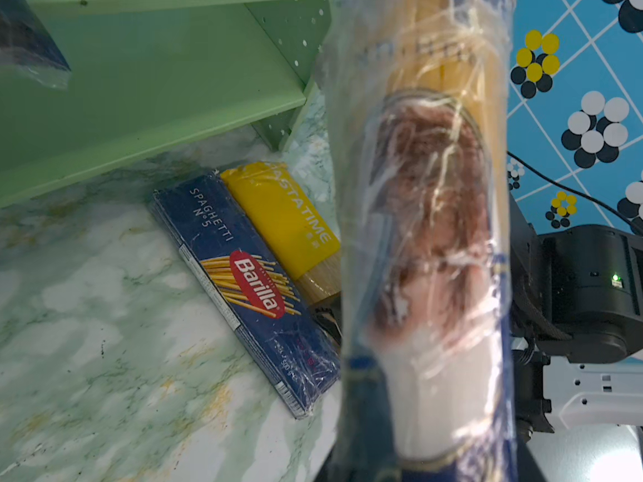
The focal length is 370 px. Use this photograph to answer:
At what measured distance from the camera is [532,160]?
1.954 ft

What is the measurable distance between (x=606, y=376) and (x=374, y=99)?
0.420 meters

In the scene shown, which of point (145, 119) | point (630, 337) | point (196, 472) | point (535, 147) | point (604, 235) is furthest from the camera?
point (535, 147)

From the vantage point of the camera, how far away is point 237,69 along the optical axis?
0.429m

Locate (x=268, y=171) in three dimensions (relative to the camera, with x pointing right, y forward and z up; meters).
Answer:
(-0.061, 0.511, 0.086)

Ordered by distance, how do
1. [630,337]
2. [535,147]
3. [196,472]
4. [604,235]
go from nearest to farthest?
[630,337] < [604,235] < [196,472] < [535,147]

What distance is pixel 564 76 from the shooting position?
49.9cm

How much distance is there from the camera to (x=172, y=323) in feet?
1.447

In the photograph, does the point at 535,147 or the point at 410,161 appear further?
the point at 535,147

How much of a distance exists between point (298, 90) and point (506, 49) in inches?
16.12

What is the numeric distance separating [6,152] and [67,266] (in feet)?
0.431

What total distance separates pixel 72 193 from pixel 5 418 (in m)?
0.189

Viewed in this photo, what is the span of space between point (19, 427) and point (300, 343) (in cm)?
21.3

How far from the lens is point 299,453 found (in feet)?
1.414

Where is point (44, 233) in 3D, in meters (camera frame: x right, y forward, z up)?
(-0.245, 0.436, 0.011)

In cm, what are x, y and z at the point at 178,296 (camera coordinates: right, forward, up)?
(-13.9, 45.2, -5.0)

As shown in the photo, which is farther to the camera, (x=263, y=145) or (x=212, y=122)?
(x=263, y=145)

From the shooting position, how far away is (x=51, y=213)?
444 mm

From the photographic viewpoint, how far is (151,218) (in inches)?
18.60

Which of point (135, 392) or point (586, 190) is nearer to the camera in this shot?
point (135, 392)

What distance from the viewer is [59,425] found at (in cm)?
38.9

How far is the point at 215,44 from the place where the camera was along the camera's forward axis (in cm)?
43.0
